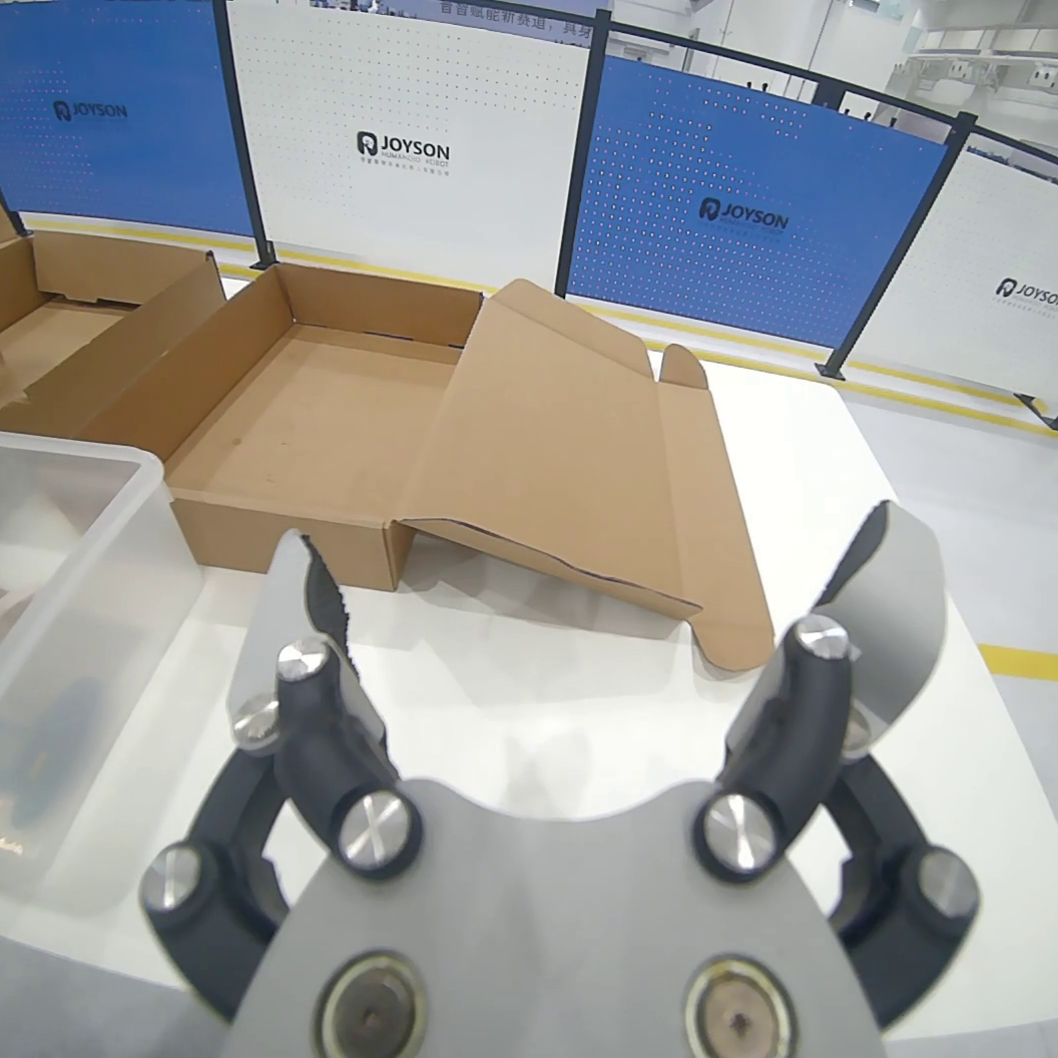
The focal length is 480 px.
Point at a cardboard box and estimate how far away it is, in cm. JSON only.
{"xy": [330, 406], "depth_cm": 42.8}
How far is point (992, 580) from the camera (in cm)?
155.9
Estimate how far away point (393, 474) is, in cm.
38.3
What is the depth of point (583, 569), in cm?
29.5
